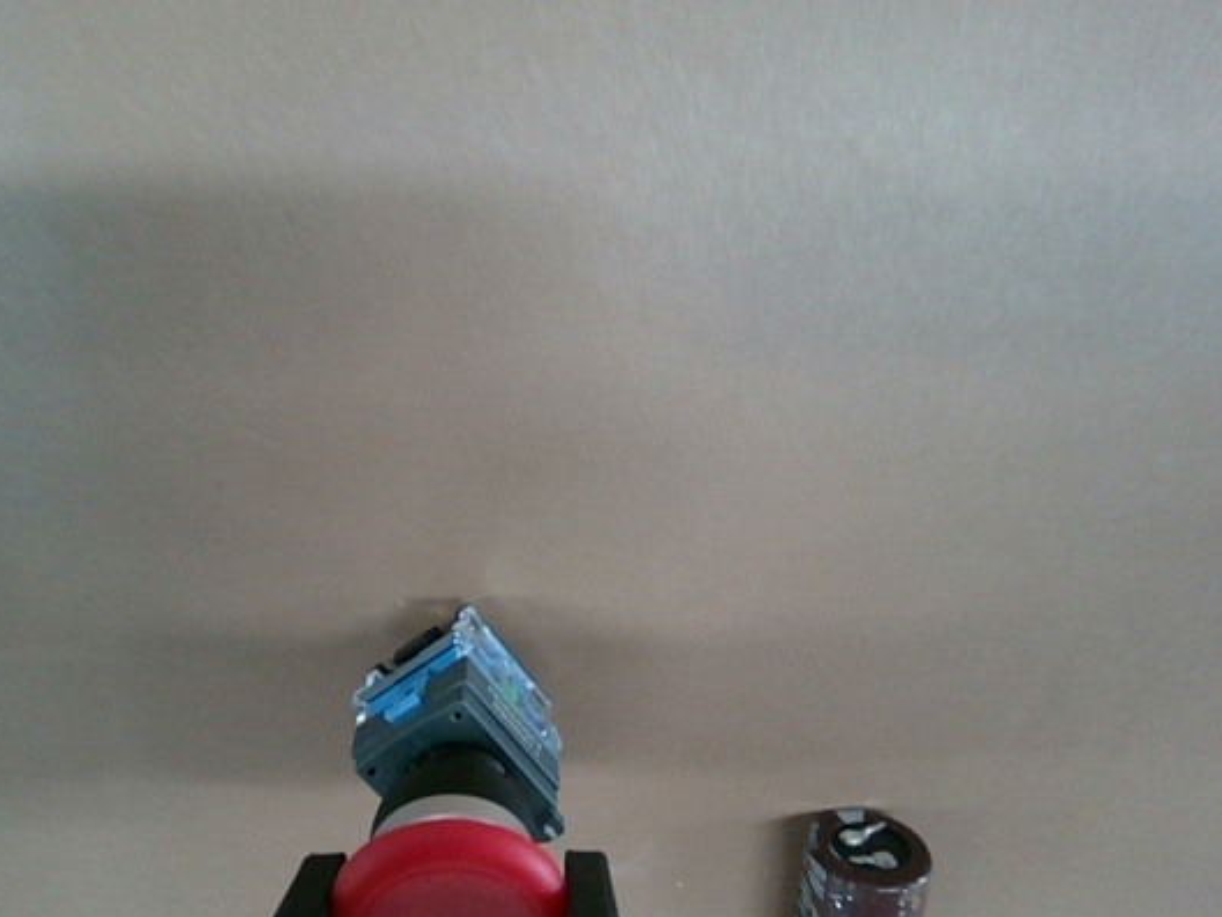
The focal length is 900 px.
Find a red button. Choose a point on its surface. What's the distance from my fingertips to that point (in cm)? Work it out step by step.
Where the fingertips would meet: at (455, 905), depth ≈ 16.4 cm
Red button: at (450, 908), depth ≈ 13.8 cm
Forward = object depth - fingertip depth = 13.8 - 16.4 = -2.6 cm
Right of the fingertips ≈ 0.1 cm
Down from the fingertips ≈ -0.9 cm
Distance = √(forward² + right² + down²) = √((-2.6)² + 0.1² + (-0.9)²) = 2.8 cm
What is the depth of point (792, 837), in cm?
23.7
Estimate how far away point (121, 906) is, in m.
0.24
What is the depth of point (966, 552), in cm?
20.7
